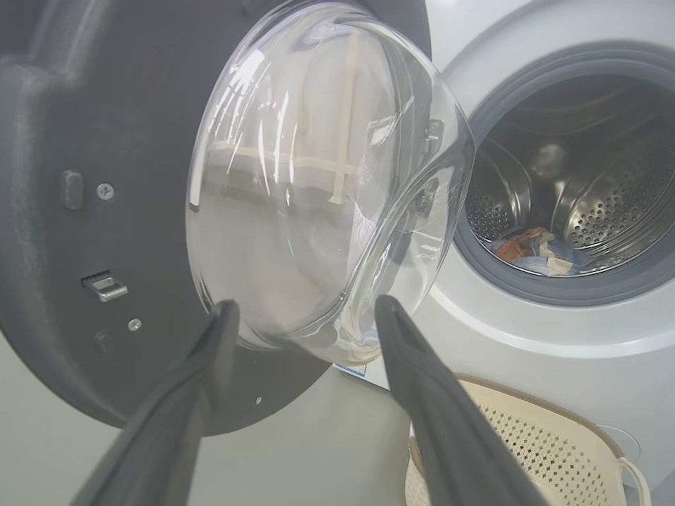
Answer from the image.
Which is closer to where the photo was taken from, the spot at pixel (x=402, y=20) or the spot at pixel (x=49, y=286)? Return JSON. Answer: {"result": "spot at pixel (x=49, y=286)"}
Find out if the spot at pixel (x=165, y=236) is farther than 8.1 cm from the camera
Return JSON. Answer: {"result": true}
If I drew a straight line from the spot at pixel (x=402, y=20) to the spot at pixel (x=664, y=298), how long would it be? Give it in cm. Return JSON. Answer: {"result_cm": 48.8}
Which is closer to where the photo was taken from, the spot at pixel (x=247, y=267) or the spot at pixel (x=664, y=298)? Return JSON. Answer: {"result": "spot at pixel (x=247, y=267)"}
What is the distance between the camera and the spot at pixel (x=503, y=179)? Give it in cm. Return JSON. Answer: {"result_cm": 81.5}
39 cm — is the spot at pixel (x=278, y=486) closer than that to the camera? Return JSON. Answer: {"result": false}
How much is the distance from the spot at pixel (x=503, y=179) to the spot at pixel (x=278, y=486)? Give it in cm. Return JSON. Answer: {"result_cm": 77.5}
